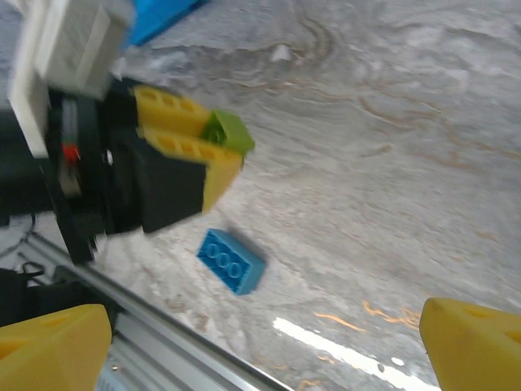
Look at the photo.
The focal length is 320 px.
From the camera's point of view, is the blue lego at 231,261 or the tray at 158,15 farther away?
tray
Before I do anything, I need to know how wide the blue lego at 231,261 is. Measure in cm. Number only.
3.7
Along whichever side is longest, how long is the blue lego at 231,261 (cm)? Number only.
6.8
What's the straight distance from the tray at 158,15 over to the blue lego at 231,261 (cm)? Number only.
33.5
